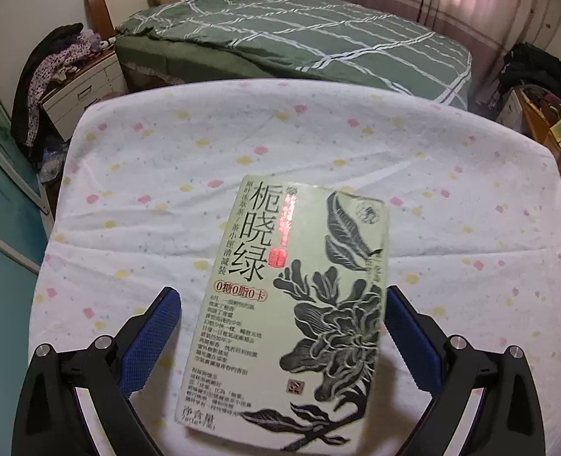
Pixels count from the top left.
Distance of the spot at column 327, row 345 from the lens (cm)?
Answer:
9.4 centimetres
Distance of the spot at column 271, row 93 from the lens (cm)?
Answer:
16.7 centimetres
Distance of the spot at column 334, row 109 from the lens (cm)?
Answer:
16.8 centimetres
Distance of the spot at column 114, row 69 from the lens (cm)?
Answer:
105.9 centimetres
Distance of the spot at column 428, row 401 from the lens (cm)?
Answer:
9.3 centimetres
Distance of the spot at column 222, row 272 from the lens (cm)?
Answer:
11.4 centimetres
